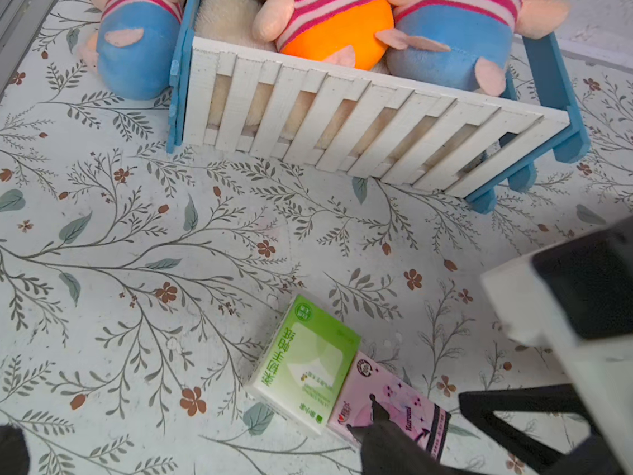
Out of the green-and-white packet at (303, 364) and the spot at pixel (93, 114), which one is the farther away? Return JSON. -> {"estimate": "spot at pixel (93, 114)"}
Checking: how far is the spot at pixel (511, 270) from my camera right now in mm? Return JSON. -> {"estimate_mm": 189}
From where this photo was taken, how far away is the spot at pixel (120, 150) in mm? Return JSON. -> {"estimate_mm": 296}
From where this photo was taken, how far away is the spot at pixel (220, 53) in mm? Return JSON. -> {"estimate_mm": 250}
How far is the green-and-white packet at (303, 364) away from the spot at pixel (93, 114) in mm? Return JSON. -> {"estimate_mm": 266}
Depth to the spot at pixel (88, 25), please. (Unit: mm) Return JSON. -> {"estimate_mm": 332}
